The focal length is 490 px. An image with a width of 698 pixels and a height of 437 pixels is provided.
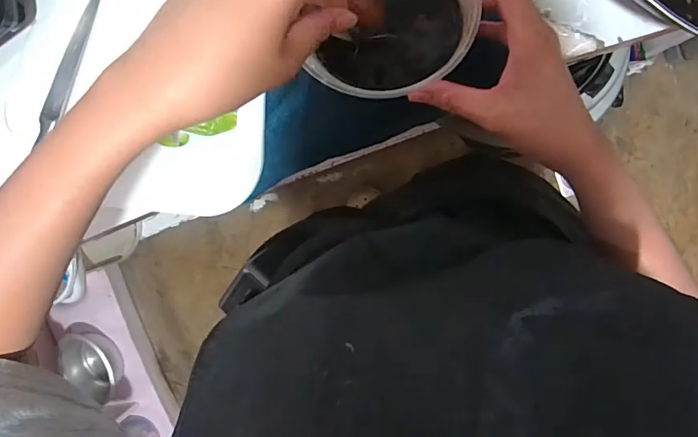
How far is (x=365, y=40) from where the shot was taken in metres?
0.303

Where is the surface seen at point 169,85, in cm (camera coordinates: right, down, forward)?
(-7.9, -5.9, 20.3)

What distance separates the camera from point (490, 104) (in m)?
0.276

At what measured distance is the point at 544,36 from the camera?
259 millimetres

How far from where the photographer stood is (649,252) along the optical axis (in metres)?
0.275

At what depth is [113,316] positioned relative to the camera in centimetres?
139.7

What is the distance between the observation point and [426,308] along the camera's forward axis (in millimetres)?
208

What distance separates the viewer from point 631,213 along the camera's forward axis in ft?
0.896

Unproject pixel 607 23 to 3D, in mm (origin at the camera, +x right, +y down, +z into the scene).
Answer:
(210, -156, 335)

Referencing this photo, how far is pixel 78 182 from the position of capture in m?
0.204

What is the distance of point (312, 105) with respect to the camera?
0.377m

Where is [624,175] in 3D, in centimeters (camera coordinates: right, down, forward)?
(17.4, -2.7, 27.6)
